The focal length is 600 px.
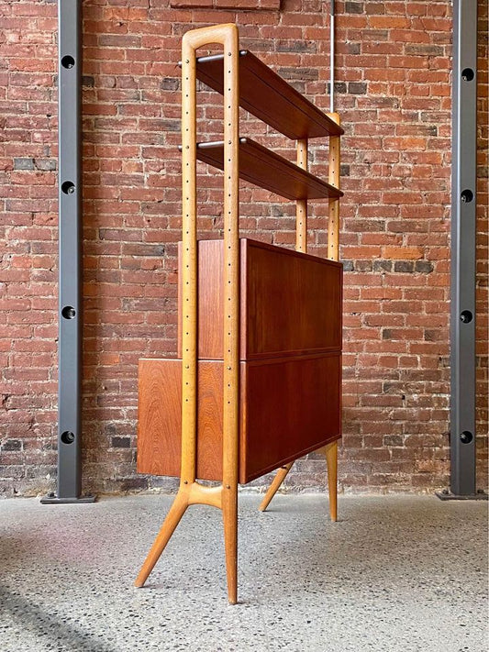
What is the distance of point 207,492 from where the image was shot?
190 centimetres

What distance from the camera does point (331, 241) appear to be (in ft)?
8.86

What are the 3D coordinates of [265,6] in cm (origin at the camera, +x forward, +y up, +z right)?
(306, 162, 11)

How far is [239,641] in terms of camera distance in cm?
165

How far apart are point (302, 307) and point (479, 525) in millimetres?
1324

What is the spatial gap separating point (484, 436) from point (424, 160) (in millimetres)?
1488

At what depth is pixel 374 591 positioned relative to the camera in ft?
6.51

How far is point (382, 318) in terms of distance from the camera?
3.15 metres

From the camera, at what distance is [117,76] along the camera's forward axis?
3.07m

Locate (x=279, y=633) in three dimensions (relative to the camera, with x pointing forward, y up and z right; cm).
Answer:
(170, -86, 10)

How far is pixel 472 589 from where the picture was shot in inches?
79.1

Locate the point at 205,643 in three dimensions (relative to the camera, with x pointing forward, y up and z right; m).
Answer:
(1.64, -0.86, -0.10)

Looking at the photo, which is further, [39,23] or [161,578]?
[39,23]

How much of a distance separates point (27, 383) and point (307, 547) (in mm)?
1615

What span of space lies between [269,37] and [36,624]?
9.17 feet

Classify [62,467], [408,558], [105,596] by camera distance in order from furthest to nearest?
[62,467] > [408,558] > [105,596]

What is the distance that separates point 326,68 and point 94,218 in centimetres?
142

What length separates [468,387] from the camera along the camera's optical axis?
3098 millimetres

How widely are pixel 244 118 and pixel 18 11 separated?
124 centimetres

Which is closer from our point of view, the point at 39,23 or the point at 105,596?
the point at 105,596

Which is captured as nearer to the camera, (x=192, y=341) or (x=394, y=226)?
(x=192, y=341)

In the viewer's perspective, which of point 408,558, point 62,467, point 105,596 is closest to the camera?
point 105,596

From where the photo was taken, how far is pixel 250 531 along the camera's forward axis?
2.57 m
